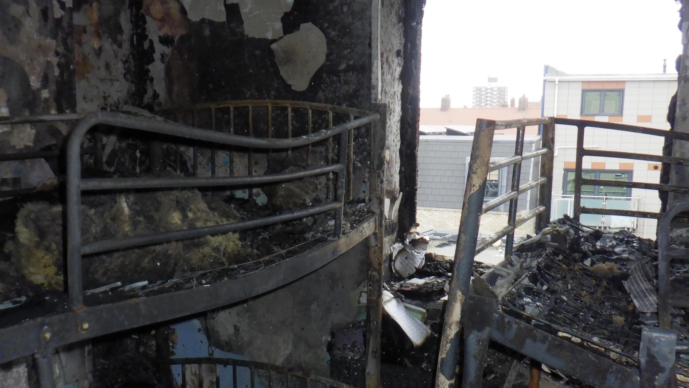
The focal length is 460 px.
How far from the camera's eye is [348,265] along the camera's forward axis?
275 cm

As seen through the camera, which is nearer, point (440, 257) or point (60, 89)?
point (60, 89)

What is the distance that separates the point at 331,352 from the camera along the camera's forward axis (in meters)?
2.85

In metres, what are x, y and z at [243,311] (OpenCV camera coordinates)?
(-0.63, 0.74, 2.90)

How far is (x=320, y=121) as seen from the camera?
2.72 metres

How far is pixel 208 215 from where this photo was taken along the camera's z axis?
212 centimetres

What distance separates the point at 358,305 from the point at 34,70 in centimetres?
210

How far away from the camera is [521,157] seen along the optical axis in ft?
7.74

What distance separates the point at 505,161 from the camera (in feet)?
7.08

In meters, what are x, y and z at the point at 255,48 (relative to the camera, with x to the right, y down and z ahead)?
(-0.53, -0.87, 2.77)

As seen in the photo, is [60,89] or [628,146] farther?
[628,146]

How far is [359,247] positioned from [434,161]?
789 cm

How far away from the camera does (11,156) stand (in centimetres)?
202

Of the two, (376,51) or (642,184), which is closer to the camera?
(376,51)

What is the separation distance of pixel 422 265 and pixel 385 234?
486mm

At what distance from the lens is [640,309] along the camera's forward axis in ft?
7.16

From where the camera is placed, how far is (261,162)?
2840 millimetres

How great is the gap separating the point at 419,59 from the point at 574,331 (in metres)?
2.13

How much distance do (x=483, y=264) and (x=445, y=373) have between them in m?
1.31

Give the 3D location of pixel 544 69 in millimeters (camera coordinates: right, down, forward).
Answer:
(4560, -2831, 10508)

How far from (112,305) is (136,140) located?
191 cm

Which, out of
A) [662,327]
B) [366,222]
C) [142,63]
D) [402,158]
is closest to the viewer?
[662,327]

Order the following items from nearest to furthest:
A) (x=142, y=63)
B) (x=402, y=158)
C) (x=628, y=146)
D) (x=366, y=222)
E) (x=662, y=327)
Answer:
1. (x=662, y=327)
2. (x=366, y=222)
3. (x=142, y=63)
4. (x=402, y=158)
5. (x=628, y=146)
